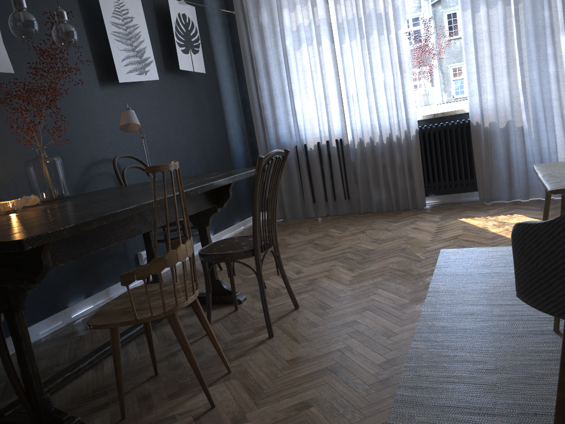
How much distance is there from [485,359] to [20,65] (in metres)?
2.77

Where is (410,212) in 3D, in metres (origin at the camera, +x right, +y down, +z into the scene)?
(1.16, -0.07, 4.44)

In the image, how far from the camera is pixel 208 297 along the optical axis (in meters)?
2.34

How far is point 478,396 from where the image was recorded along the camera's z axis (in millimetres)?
1500

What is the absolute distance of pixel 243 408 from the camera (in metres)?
1.66

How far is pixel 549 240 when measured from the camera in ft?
3.69

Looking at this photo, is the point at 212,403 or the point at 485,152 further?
the point at 485,152

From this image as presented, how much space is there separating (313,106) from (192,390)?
11.3 feet

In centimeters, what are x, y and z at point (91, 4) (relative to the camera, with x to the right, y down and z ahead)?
(-129, -145, 330)

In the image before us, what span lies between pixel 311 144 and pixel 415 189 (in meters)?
1.09

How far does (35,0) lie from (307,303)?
2.37 metres

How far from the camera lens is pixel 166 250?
3.53m

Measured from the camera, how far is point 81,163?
311cm

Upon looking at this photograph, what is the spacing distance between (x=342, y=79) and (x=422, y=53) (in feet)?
2.66

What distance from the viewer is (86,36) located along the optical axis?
324cm

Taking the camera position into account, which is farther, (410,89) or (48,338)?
(410,89)

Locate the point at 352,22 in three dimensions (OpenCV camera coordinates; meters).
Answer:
(0.62, -1.76, 4.37)

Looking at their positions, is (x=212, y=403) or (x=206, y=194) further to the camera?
(x=206, y=194)

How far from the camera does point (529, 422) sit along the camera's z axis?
134 cm

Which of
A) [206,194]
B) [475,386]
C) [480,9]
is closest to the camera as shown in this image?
[475,386]

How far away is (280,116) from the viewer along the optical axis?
16.0ft

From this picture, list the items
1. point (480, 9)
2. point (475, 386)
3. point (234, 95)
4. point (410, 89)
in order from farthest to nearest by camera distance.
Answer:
point (234, 95) > point (410, 89) > point (480, 9) > point (475, 386)

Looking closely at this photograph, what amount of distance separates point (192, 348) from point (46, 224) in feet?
3.13
